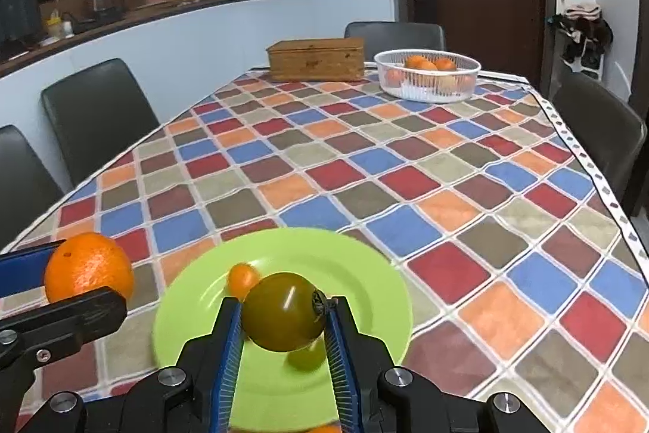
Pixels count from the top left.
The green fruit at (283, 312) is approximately 2.6 cm in width.
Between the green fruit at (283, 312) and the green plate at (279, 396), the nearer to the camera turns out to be the green fruit.
